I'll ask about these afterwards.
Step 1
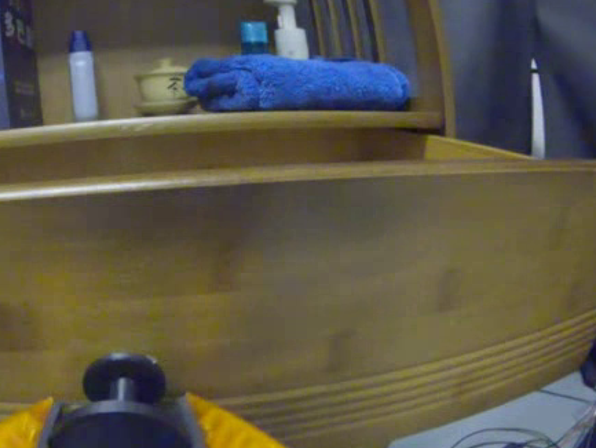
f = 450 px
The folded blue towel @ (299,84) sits 35.5 cm from the camera.
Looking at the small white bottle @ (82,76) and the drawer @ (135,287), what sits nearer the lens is the drawer.
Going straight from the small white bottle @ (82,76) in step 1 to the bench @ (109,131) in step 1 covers 26.3 cm.
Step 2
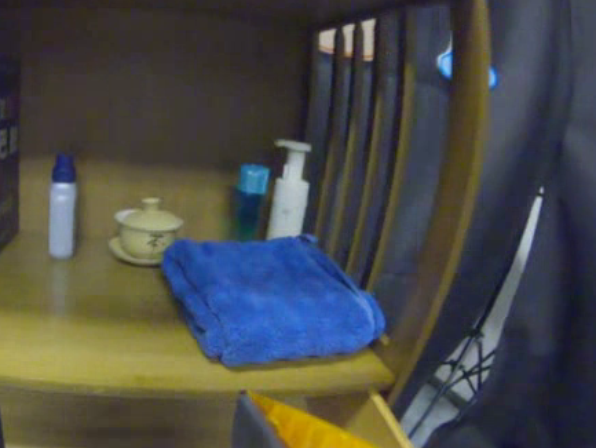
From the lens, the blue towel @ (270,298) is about 38.1 cm away.
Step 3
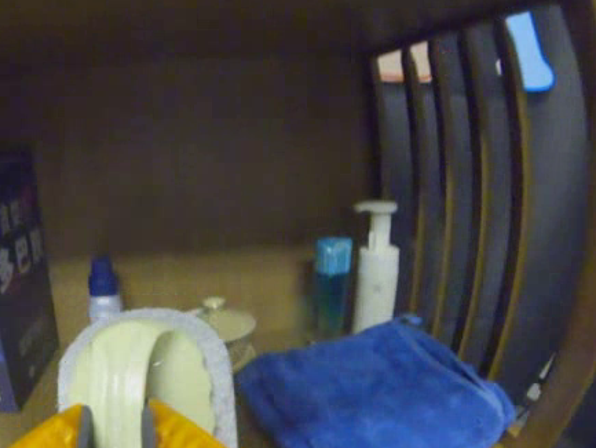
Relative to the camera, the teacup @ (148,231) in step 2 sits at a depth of 48.9 cm.
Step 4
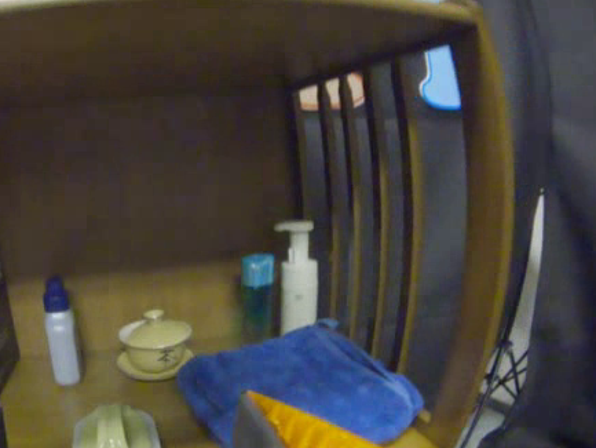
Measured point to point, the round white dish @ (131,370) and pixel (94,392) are 5.2 cm apart.
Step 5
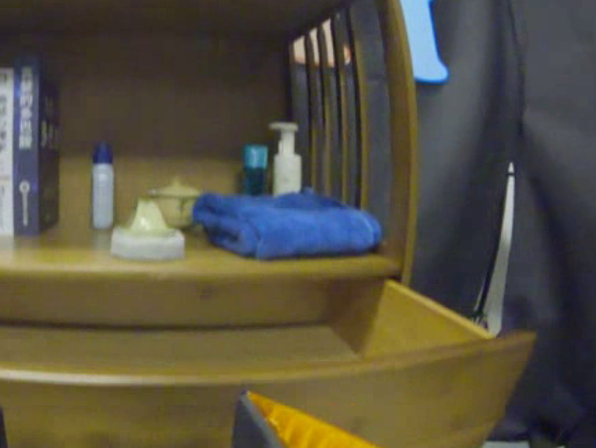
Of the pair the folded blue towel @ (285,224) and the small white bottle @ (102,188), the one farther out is the small white bottle.
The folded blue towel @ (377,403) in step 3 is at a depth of 30.7 cm.
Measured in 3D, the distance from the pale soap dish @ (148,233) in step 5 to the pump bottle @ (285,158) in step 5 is 32.7 cm.
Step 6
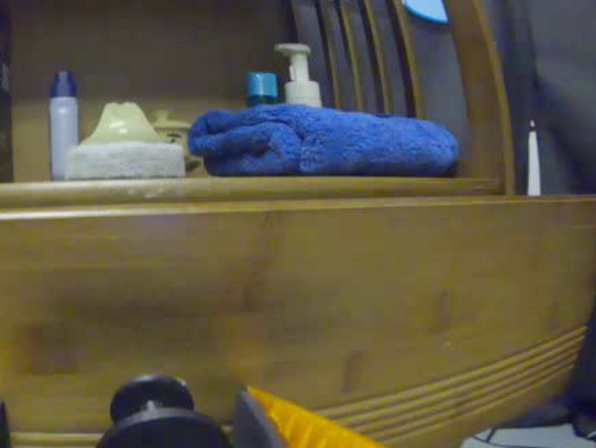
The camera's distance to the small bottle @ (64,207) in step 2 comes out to 46.2 cm.
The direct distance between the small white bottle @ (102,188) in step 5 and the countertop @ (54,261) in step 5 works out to 23.7 cm.
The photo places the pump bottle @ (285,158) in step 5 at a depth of 69.3 cm.
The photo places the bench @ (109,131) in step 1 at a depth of 29.0 cm.
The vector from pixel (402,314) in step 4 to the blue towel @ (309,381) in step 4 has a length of 10.8 cm.
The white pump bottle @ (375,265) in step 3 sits 46.4 cm from the camera.
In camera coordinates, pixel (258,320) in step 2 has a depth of 35.1 cm.
